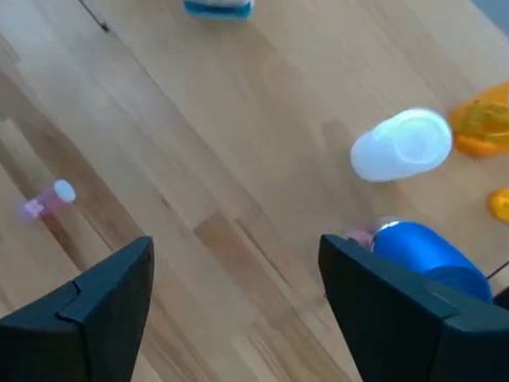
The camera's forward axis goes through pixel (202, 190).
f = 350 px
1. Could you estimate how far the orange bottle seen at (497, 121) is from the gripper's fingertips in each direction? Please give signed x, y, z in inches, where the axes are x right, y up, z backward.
(5.8, 2.2, -3.0)
